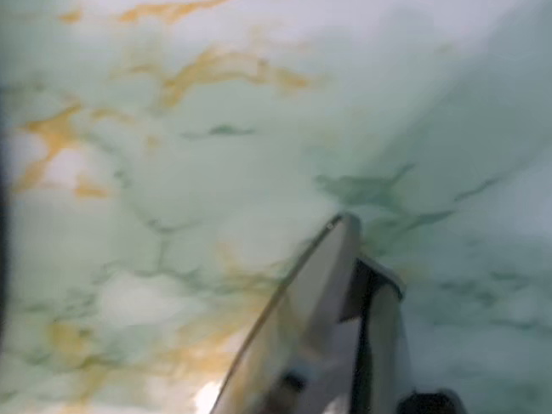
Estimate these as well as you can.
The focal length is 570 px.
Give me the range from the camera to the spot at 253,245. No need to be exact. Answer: 10cm.
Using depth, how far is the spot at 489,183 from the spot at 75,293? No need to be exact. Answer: 8cm.
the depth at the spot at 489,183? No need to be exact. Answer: 9cm.
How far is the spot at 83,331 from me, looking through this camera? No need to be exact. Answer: 12cm.
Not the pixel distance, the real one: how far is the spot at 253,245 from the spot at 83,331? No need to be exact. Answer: 4cm.
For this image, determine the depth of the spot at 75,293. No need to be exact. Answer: 12cm.
